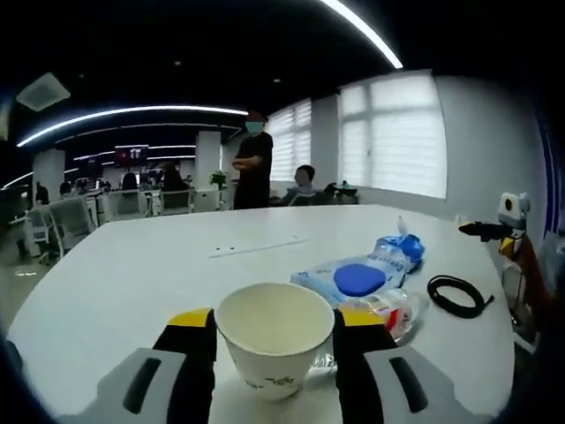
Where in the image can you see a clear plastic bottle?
(387, 309)

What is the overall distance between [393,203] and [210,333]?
2598mm

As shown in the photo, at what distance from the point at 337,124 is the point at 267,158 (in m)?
1.650

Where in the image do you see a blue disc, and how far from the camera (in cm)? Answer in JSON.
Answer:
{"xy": [353, 281], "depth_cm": 27.1}

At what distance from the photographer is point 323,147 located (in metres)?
3.097

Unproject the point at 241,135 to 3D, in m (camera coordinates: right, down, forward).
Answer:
(-1.090, -2.578, 4.973)

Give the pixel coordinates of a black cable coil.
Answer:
(455, 296)

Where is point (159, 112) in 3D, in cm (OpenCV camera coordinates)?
(-305.7, -284.7, 343.1)

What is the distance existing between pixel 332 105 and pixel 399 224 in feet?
10.687

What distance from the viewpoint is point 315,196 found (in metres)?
2.607

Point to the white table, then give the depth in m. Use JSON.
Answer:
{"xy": [132, 274], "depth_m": 0.271}

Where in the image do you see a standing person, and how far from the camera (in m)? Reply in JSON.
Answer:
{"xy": [253, 172], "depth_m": 2.006}

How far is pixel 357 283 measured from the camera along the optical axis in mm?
266

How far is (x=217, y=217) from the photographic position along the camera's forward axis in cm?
79.0

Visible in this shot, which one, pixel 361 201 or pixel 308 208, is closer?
pixel 308 208

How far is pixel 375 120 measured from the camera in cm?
215.9

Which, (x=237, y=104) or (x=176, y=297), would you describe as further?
(x=237, y=104)

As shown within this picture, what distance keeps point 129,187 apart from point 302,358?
3.224 m

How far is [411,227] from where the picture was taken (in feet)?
2.414

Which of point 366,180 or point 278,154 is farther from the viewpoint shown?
point 278,154

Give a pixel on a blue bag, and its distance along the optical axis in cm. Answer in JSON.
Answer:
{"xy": [399, 252], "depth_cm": 33.9}

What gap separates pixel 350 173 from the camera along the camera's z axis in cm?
272.3

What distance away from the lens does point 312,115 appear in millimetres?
3213
